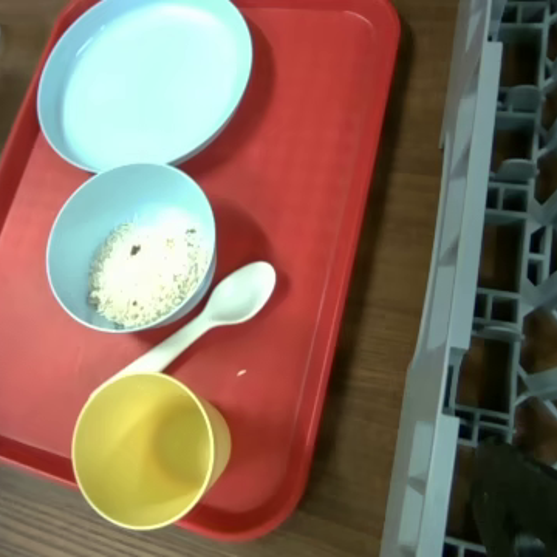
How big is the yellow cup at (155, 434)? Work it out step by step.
Actual size ≈ 8.9 cm
Edge pixels: (96, 509), (191, 390)
Size in the image = √((191 − 96)² + (509 − 390)²) = 152 px
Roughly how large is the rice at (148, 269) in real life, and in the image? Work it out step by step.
Actual size ≈ 7.3 cm
Edge pixels: (148, 226), (148, 324)
Size in the image = 324 − 226 = 98 px
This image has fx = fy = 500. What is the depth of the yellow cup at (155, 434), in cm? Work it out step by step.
Distance = focal length × actual size / size in the image = 500 × 8.9 / 152 = 29.3 cm
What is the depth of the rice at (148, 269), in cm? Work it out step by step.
Distance = focal length × actual size / size in the image = 500 × 7.3 / 98 = 37.2 cm
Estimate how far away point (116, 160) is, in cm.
40.3
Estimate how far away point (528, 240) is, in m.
0.301
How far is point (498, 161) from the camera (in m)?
0.331
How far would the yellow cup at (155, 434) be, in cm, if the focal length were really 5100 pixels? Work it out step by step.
Distance = focal length × actual size / size in the image = 5100 × 8.9 / 152 = 298.6 cm
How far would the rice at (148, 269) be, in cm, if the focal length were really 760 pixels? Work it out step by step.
Distance = focal length × actual size / size in the image = 760 × 7.3 / 98 = 56.6 cm
